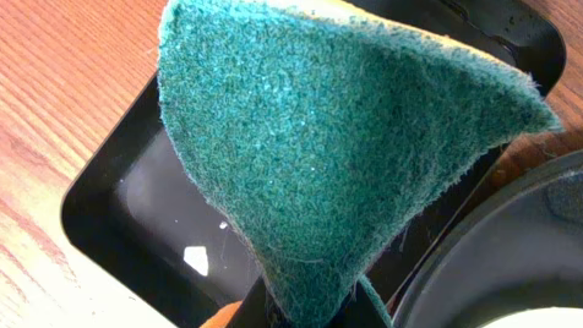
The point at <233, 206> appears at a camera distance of 0.071 metres.
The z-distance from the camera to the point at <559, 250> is 0.259 metres.
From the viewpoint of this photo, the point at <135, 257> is 0.269 metres away.
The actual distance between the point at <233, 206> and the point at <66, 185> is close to 0.258 metres.
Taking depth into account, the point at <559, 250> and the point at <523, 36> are 0.143 metres apart.
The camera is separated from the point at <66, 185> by 0.283 metres.
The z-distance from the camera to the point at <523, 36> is 0.236 metres.
